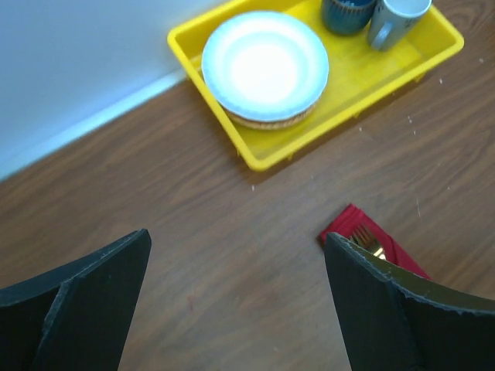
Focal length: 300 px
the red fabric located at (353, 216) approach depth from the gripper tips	0.164 m.
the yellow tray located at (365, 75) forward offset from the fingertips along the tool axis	0.377 m.
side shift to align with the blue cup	0.155 m right.
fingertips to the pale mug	0.427 m.
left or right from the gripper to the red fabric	Right.
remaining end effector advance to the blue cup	0.418 m.
